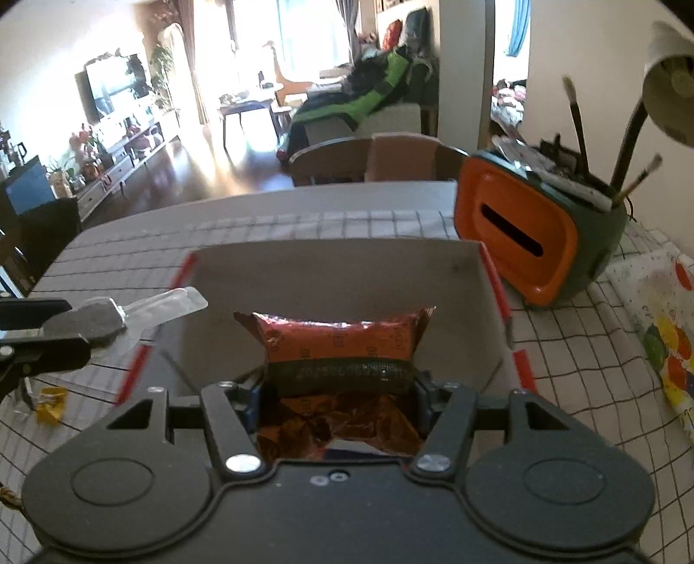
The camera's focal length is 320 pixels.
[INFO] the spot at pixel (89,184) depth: 214.2 cm.
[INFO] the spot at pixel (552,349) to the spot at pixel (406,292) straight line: 18.1 cm.
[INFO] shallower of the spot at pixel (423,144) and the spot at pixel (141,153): The spot at pixel (423,144).
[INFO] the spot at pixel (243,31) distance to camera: 315.8 cm.
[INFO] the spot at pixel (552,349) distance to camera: 29.8 cm.
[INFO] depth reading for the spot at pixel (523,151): 32.3 cm.
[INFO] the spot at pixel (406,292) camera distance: 31.2 cm.
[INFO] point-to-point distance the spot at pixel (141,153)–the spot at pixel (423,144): 354.9 cm.
